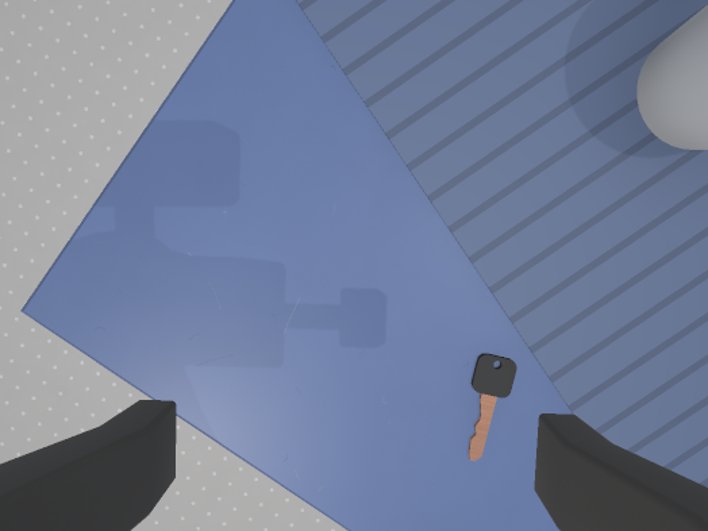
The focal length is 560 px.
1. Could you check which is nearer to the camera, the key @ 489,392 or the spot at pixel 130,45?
The key @ 489,392
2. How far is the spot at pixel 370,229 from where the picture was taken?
Approximately 25.9 centimetres
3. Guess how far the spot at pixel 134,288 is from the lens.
Approximately 26.2 centimetres
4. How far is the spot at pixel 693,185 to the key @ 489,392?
Approximately 13.6 centimetres
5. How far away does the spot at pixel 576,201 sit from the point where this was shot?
Approximately 25.6 centimetres
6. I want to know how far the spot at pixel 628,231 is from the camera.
Approximately 25.8 centimetres
